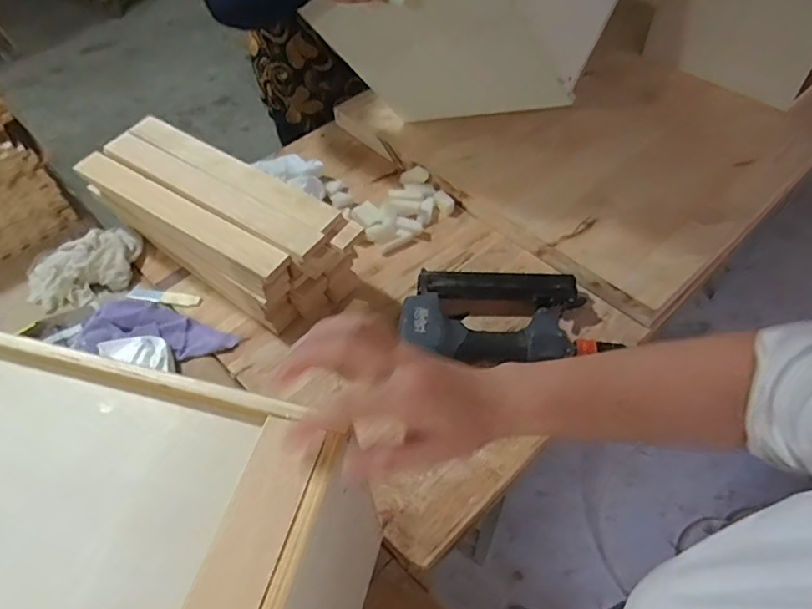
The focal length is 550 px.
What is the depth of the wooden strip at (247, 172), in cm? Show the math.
Opposite edges: (139, 121), (339, 227)
Physical span ≈ 29.9 cm
Span in pixels = √((339 - 139)² + (227 - 121)²) = 226 px
Depth = focal length × physical span / span in pixels = 550 × 29.9 / 226 = 72.8 cm
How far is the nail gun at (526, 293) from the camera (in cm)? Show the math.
Opposite edges: (406, 341), (624, 346)
Physical span ≈ 27.7 cm
Span in pixels = √((624 - 406)² + (346 - 341)²) = 218 px
Depth = focal length × physical span / span in pixels = 550 × 27.7 / 218 = 69.9 cm
